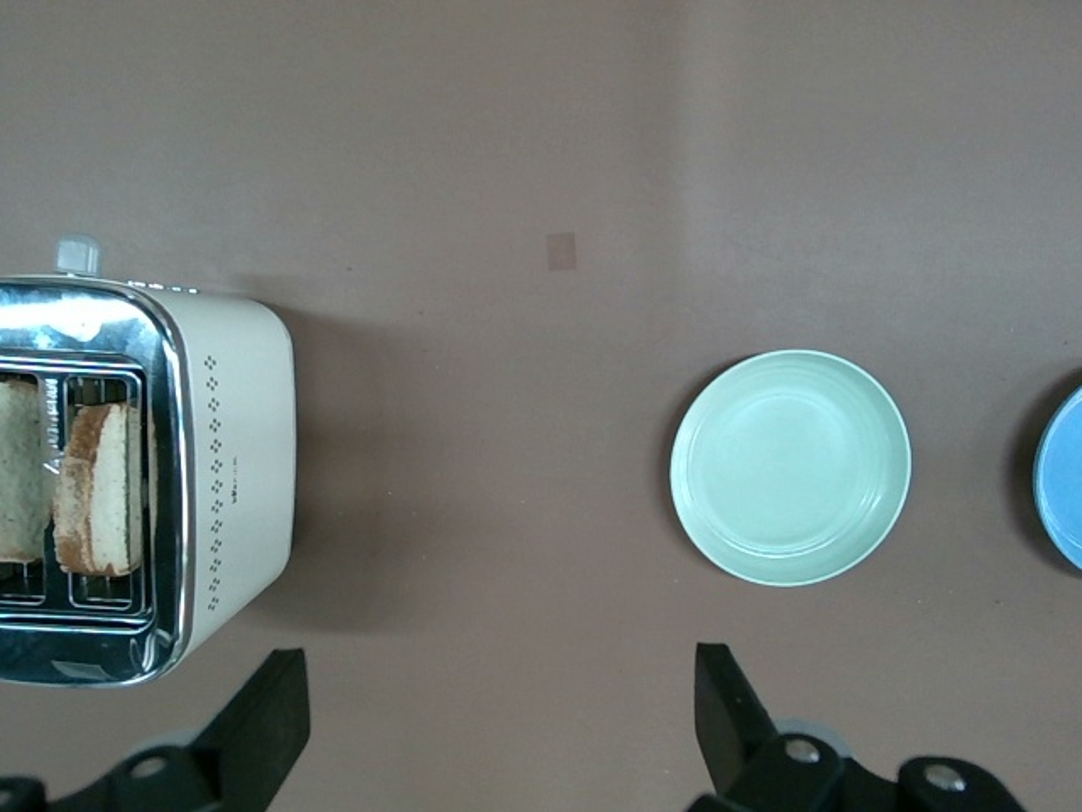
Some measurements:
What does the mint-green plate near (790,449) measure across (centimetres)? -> 19.8 centimetres.
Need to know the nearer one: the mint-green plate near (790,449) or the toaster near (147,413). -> The toaster.
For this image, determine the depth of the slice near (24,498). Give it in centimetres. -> 38.7 centimetres.
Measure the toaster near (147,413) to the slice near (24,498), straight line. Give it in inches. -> 3.7 inches.
